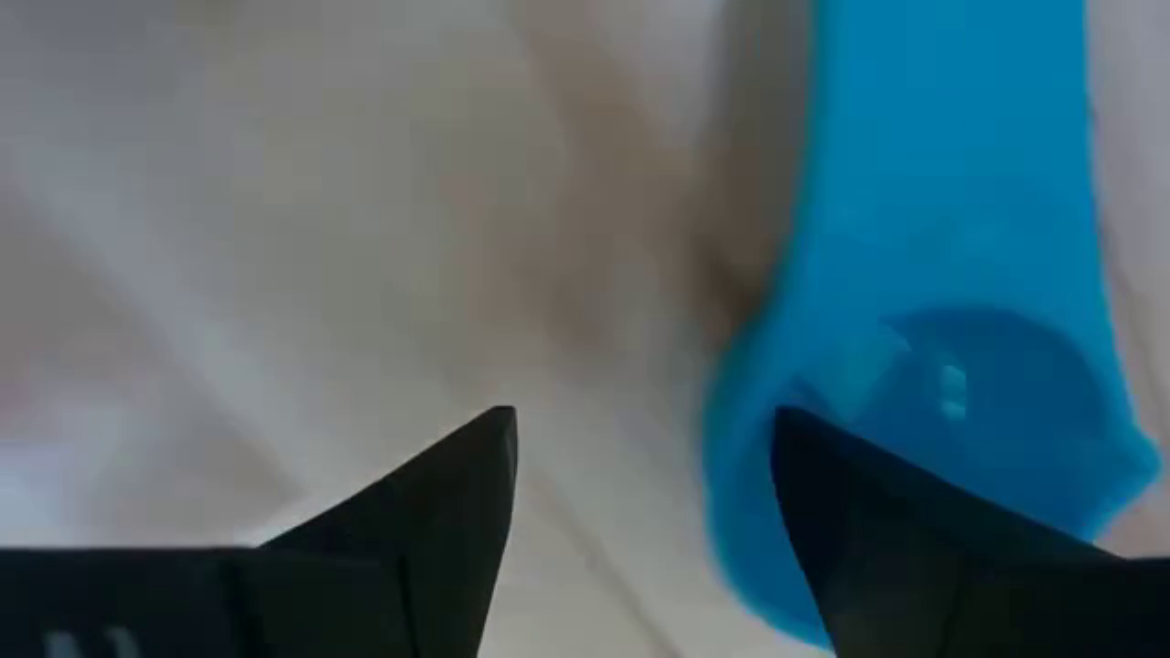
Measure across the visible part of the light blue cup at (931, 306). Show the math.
Physical span: about 7.2 cm
Edges: (740, 337), (1102, 279)
Span in the image = sqrt((1102 - 740)^2 + (337 - 279)^2) = 367 px
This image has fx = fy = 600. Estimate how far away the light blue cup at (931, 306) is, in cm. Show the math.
Depth = focal length * physical span / span in the image = 600 * 7.2 / 367 = 11.8 cm
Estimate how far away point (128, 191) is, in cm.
10.6
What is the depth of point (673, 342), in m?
0.120
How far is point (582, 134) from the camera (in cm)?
10.6
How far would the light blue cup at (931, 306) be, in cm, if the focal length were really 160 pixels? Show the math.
Depth = focal length * physical span / span in the image = 160 * 7.2 / 367 = 3.1 cm
